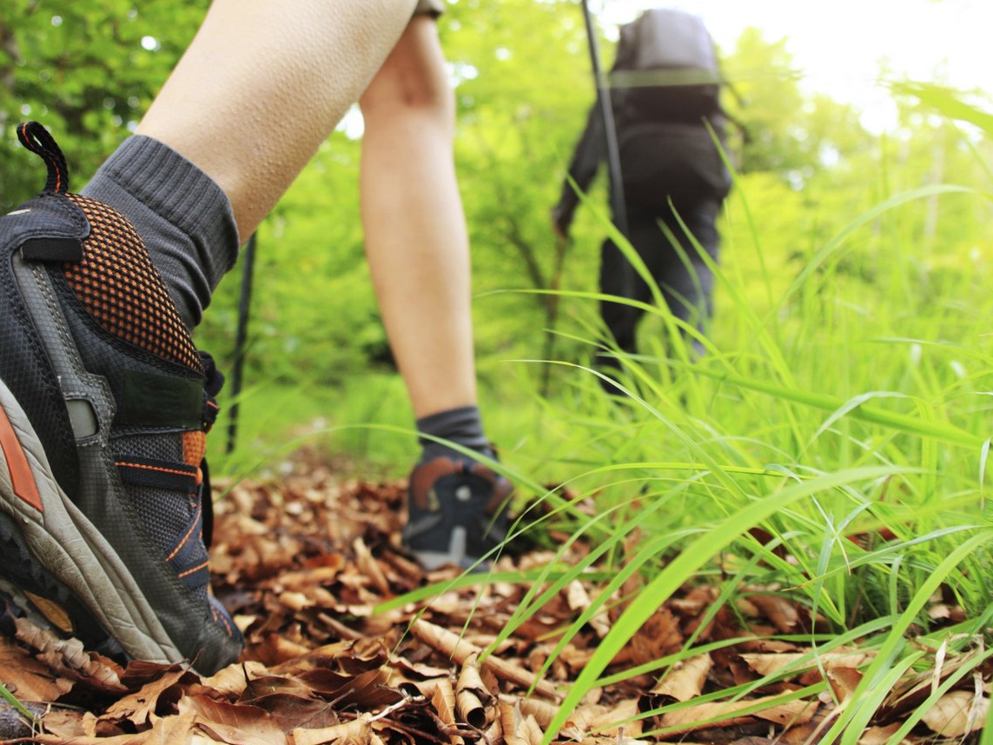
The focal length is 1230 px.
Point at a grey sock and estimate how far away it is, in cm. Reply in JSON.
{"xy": [172, 217], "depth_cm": 68.7}
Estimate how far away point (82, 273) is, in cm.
64.1
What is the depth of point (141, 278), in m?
0.660
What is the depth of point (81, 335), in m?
0.641
